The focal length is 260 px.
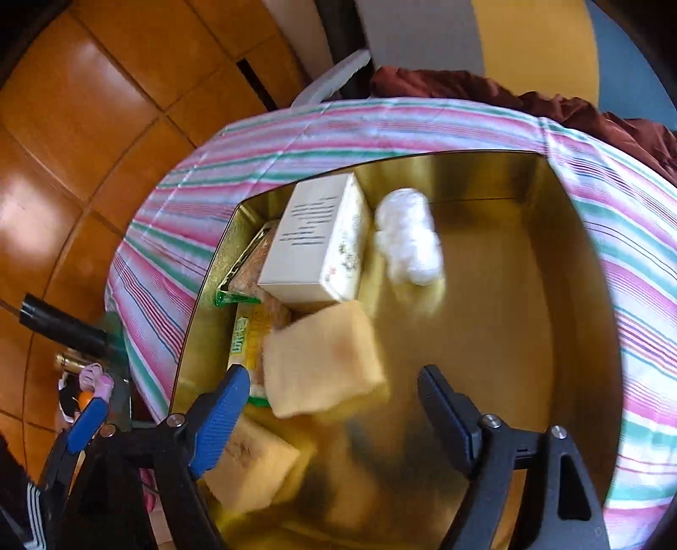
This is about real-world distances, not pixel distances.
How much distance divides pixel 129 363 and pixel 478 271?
0.461m

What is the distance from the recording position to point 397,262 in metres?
0.161

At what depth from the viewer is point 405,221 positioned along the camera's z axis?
0.159m

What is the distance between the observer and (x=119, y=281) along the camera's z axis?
0.440 meters

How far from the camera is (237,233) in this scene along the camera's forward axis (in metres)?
0.227

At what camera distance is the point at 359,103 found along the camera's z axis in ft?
1.101

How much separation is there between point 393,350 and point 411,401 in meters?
0.036

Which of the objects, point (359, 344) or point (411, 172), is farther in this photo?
point (411, 172)

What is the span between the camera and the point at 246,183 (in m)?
0.344

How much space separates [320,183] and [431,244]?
9.7cm

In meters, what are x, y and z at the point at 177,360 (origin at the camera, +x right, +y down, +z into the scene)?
(-0.175, 0.072, 0.248)

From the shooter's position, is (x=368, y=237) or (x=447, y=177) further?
(x=368, y=237)

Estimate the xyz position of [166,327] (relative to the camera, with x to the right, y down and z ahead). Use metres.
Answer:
(-0.211, 0.041, 0.280)

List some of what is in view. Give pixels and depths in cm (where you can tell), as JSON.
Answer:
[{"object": "gold tin", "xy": [563, 262]}, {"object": "white wad", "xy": [408, 243], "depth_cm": 15.5}, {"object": "white box", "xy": [309, 250], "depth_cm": 16.2}]

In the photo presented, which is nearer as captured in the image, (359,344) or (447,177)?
(359,344)

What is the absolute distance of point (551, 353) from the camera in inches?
4.73

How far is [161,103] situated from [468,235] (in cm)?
94.9

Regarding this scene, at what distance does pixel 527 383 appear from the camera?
121mm
